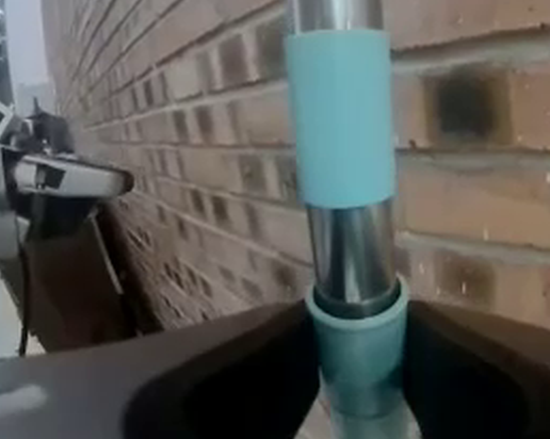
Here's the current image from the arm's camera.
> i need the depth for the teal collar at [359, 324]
9.0 cm, roughly.
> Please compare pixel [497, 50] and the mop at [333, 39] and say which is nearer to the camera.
The mop at [333, 39] is the nearer one.
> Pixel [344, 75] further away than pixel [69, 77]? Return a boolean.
False
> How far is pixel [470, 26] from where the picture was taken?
Maybe 12.3 cm.
